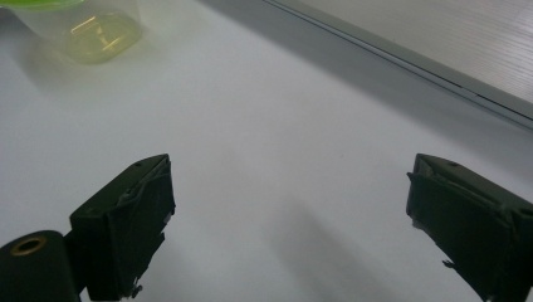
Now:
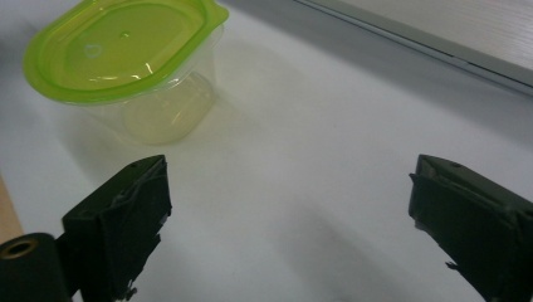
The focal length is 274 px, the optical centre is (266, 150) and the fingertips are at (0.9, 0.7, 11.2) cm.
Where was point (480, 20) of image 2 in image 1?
[488, 51]
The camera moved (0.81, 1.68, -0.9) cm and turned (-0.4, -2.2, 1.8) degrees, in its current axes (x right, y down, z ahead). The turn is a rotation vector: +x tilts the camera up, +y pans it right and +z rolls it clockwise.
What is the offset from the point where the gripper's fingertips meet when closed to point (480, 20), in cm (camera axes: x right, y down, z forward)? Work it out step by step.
Match in image 1: (488, 51)
Lens distortion: small
With the camera's turn undone = (488, 51) rotated by (0.4, 2.2, -1.8) degrees = (503, 38)
Disparity in x = 503 − 480 = 23 px
Pixels from centre = 503 − 266 = 237 px
Depth = (focal length × move right − pixels from centre × move ahead) ÷ disparity = (274 × 0.81 − 237 × (-0.9)) ÷ 23 = (221.94 − (-213.3)) ÷ 23 = 435.24 ÷ 23 = 18.9 cm
Right of the camera ≈ 15.0 cm
Down from the camera ≈ -9.0 cm
Offset = (right, down, depth) − fingertips = (15.0, -9.0, 18.9) − (0.9, 0.7, 11.2) = (14.1, -9.7, 7.7) cm
Is that point where the fingertips would close? no
